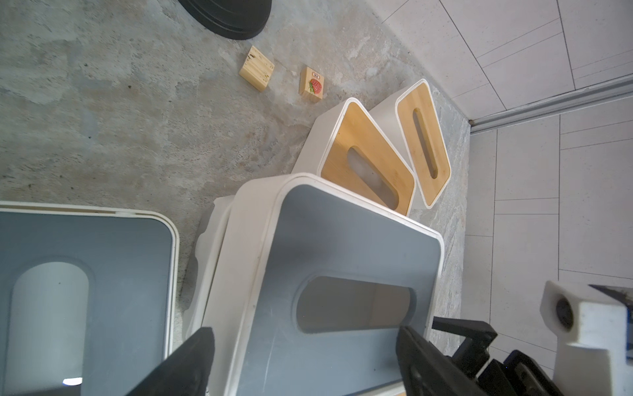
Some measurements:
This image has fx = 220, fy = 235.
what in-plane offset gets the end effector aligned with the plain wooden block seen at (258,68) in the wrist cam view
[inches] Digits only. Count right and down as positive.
(-2.1, -4.2)

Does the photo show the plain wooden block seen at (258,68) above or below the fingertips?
above

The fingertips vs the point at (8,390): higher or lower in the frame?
higher

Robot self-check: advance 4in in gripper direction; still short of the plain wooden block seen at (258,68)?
yep

